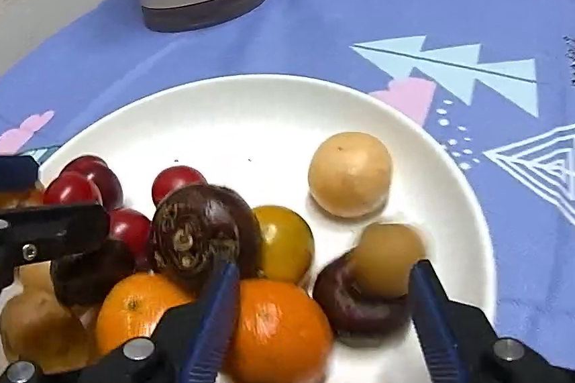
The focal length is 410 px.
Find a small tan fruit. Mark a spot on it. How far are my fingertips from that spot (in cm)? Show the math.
Where the fingertips would meet: pixel (325, 282), depth ≈ 12.9 cm
Small tan fruit: pixel (388, 254), depth ≈ 14.0 cm
Ahead = object depth − fingertip depth = 14.0 − 12.9 = 1.1 cm
Right of the fingertips ≈ 2.2 cm
Down from the fingertips ≈ -0.7 cm
Straight-line distance = √(ahead² + right² + down²) = √(1.1² + 2.2² + (-0.7)²) = 2.6 cm
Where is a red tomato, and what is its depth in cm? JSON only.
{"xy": [71, 190], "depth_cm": 16.7}
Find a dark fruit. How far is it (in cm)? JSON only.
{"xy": [359, 304], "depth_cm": 14.9}
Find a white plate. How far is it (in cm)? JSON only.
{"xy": [262, 86], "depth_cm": 25.2}
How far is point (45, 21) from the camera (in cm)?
109.2
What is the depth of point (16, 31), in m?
1.005
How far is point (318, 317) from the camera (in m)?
0.131
